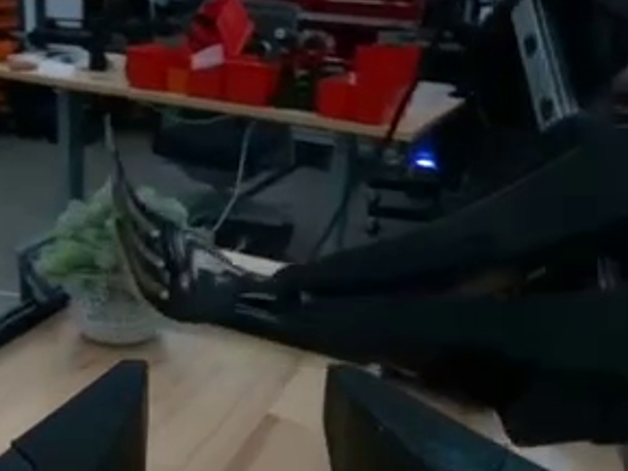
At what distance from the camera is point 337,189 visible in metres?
2.522

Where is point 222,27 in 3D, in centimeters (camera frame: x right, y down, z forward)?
(-28.0, -62.2, 213.0)

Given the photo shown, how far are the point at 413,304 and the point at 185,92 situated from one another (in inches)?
80.42

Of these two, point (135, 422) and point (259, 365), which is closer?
point (135, 422)

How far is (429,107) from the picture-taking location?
219.3 cm

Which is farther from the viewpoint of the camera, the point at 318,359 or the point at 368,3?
the point at 368,3

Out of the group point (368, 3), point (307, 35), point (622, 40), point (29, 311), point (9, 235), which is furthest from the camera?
point (368, 3)

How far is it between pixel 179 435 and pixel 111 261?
0.153m

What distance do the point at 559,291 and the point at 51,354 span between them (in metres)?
0.516

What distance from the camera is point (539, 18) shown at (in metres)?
0.201

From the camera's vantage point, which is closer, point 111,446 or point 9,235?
point 111,446

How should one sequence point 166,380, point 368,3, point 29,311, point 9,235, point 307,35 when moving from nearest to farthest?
point 166,380
point 29,311
point 307,35
point 9,235
point 368,3

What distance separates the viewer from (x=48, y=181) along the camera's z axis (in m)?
3.573

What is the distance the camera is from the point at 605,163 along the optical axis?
16.2 cm

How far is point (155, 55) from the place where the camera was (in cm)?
219.1

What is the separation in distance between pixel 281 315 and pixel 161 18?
2654 millimetres

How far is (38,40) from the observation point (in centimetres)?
287.1

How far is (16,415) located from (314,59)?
1.742m

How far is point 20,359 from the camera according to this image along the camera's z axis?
57.2cm

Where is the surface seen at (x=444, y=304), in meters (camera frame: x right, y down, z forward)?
(0.027, 0.015, 0.157)

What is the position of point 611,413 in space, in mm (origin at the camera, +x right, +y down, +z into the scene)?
(61, 38, 158)

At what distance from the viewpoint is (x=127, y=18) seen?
8.803ft

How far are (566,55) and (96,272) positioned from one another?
44.9cm
